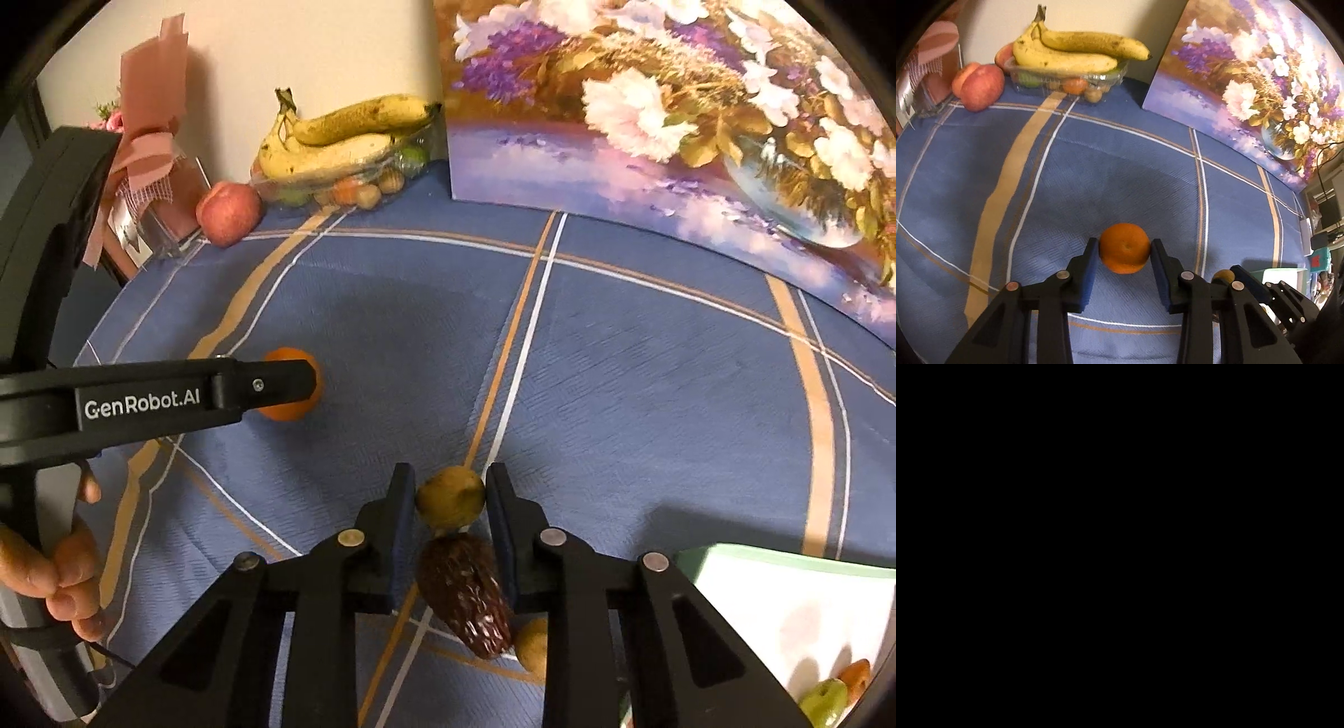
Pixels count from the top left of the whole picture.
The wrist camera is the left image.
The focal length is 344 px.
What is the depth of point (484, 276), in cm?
21.3
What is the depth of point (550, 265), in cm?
21.0
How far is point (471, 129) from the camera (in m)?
0.22
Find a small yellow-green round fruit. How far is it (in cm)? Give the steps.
Location: (451, 497)
Opposite edges: (423, 520), (481, 478)
Apparent span = √((481 − 423)² + (520 − 478)²) = 72 px
Actual span ≈ 2.5 cm
Depth = focal length × actual span ÷ apparent span = 344 × 2.5 ÷ 72 = 11.9 cm
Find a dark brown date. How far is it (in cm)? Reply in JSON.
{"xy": [468, 594], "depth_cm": 10.4}
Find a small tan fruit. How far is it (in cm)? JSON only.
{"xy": [533, 645], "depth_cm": 9.4}
